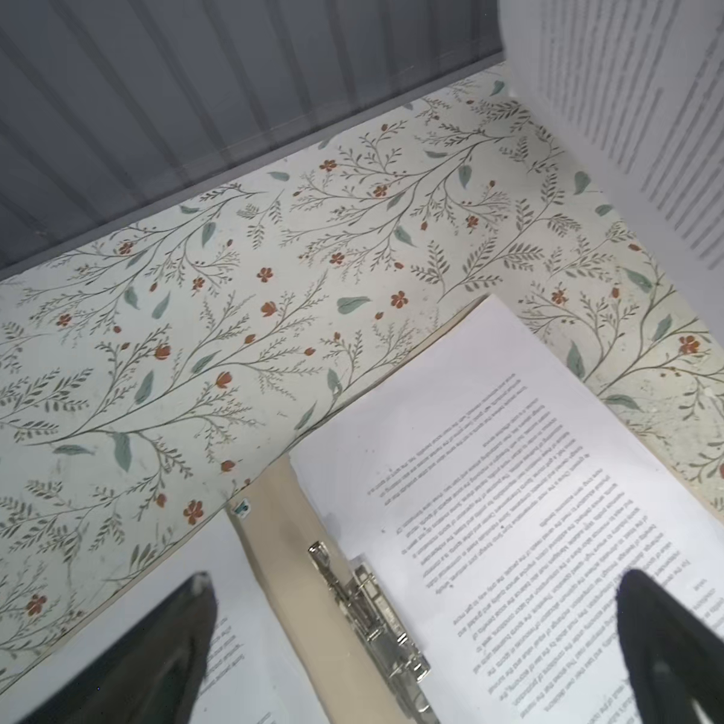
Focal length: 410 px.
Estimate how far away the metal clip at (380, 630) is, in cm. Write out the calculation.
True span ≈ 2.8 cm
Opposite edges: (362, 642), (399, 619)
Apparent span = √((399 - 362)² + (642 - 619)²) = 44 px
Distance from the camera = focal length × true span / apparent span = 410 × 2.8 / 44 = 26.1 cm
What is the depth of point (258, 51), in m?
0.428
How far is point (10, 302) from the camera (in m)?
0.435
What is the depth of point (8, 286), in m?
0.444
